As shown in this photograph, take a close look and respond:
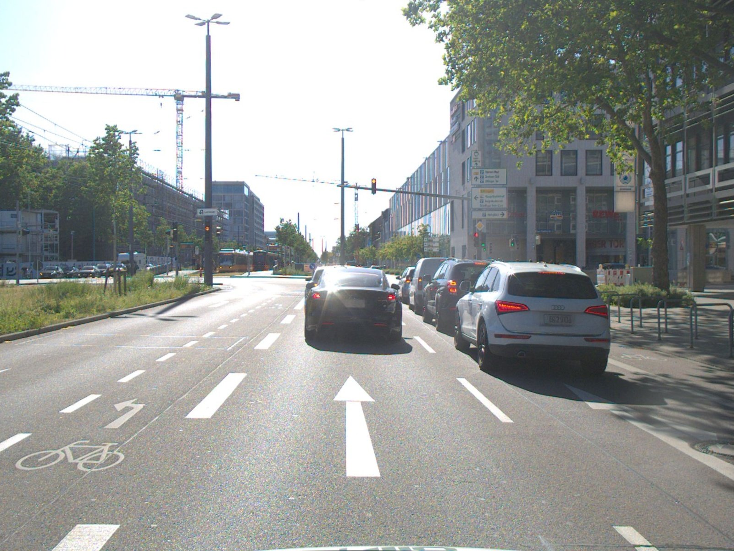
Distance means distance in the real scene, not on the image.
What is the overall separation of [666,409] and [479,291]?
17.0 ft

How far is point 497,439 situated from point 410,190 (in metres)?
36.4

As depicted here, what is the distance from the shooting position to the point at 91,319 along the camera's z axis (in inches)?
696

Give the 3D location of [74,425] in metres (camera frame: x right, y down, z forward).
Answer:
(-2.73, 1.34, 6.89)

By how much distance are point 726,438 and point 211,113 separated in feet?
125

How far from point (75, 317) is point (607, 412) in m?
13.4

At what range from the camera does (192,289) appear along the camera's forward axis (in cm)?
3322

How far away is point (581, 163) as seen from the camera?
76.6m

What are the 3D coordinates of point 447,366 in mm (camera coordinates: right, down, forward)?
(1251, 1335, 11467)

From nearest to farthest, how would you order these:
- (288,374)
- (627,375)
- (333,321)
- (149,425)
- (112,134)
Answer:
1. (149,425)
2. (288,374)
3. (627,375)
4. (333,321)
5. (112,134)

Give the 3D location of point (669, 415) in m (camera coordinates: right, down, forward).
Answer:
(3.30, 1.45, 8.14)

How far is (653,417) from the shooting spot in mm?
7962

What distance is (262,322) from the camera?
741 inches

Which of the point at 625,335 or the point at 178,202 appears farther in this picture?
the point at 178,202

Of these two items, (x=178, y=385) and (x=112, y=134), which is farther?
(x=112, y=134)

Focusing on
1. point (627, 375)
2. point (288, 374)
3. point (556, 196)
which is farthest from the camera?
point (556, 196)

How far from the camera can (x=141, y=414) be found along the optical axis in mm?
7414

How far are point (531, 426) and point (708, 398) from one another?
11.4 ft

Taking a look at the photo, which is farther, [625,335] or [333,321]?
[625,335]

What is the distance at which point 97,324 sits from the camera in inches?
673

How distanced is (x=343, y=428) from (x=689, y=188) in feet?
101

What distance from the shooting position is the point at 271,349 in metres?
13.3

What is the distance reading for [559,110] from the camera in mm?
32139
